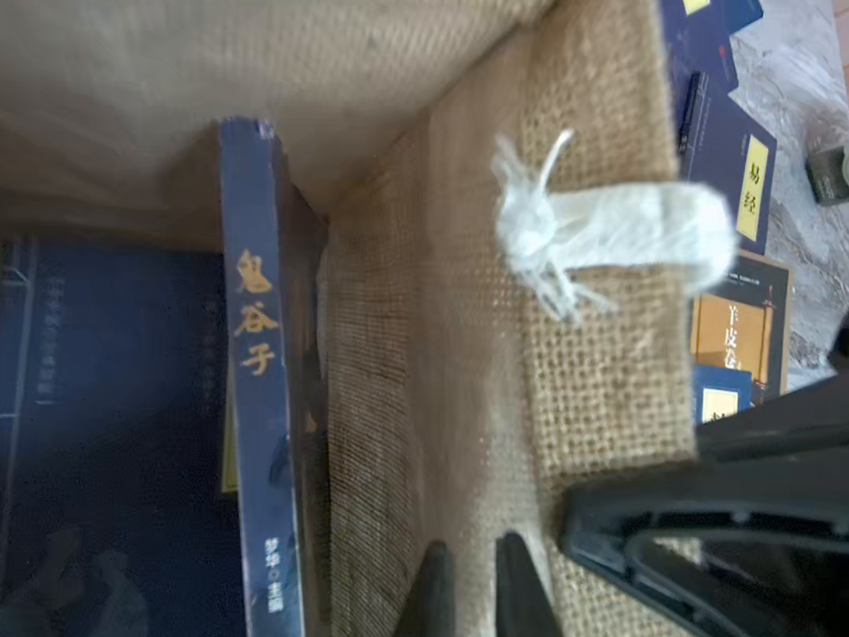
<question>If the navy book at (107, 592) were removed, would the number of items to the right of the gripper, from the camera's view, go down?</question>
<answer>no</answer>
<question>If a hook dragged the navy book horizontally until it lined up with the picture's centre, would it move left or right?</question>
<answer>right</answer>
